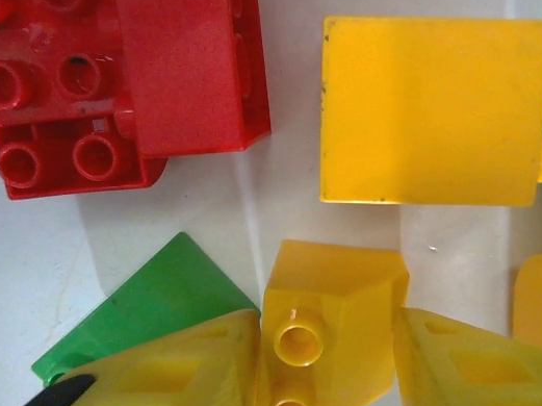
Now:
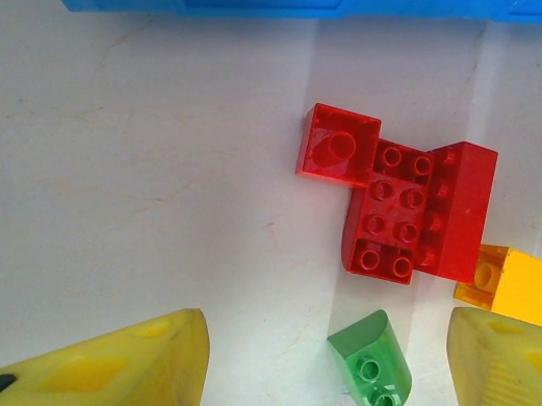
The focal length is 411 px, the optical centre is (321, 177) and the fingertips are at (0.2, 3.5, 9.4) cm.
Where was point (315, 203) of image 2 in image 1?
out of view
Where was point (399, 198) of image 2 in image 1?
[37, 0]
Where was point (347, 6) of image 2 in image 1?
out of view
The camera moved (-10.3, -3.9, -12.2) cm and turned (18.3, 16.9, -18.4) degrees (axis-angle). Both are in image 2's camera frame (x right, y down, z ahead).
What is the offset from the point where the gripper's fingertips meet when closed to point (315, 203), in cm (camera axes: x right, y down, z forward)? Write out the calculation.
In image 1: out of view, so can't triangulate
Estimated depth ≈ 20.1 cm
Right of the camera = (x - centre x) × depth / focal length = (315 - 321) × 20.1 / 411 = -0.3 cm
Down from the camera = (y - centre y) × depth / focal length = (203 - 177) × 20.1 / 411 = 1.3 cm
From the fingertips = (right, down, depth) - fingertips = (-0.3, 1.3, 20.1) - (0.2, 3.5, 9.4) = (-0.5, -2.2, 10.7) cm
Between the fingers? no
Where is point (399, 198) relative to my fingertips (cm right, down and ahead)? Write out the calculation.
In image 1: (37, 0)
Lens distortion: small
Corrected for the turn = (37, 0) rotated by (-18.3, -16.9, 18.4) degrees = (-66, 7)
Parallax in x = -66 - 399 = -465 px
Pixels from centre = -66 - 321 = -387 px
Depth = (focal length × move right - pixels from centre × move ahead) / parallax = (411 × (-10.3) - (-387) × (-12.2)) / (-465) = (-4233.3 - 4721.4) / (-465) = -8954.7 / (-465) = 19.3 cm
Right of the camera = (x - centre x) × depth / focal length = (399 - 321) × 19.3 / 411 = 3.7 cm
Down from the camera = (y - centre y) × depth / focal length = (198 - 177) × 19.3 / 411 = 1.0 cm
From the fingertips = (right, down, depth) - fingertips = (3.7, 1.0, 19.3) - (0.2, 3.5, 9.4) = (3.5, -2.5, 9.9) cm
Between the fingers? no
